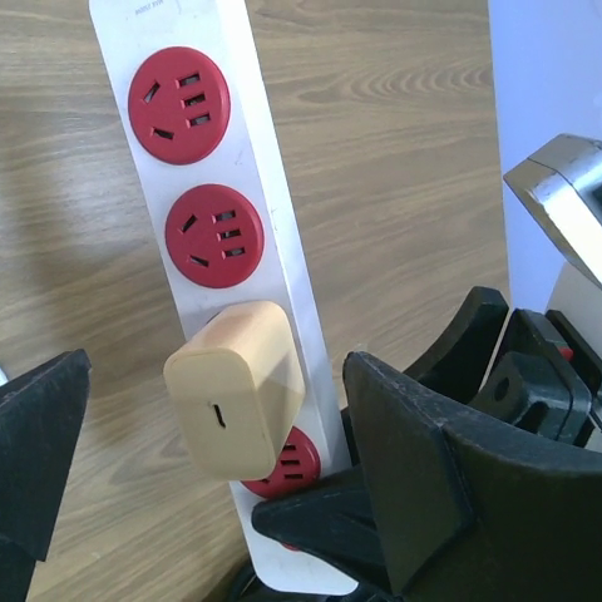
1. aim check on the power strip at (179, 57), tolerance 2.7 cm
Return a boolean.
False
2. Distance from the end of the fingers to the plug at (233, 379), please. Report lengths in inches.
0.6
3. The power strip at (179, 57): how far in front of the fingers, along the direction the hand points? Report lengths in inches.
2.7
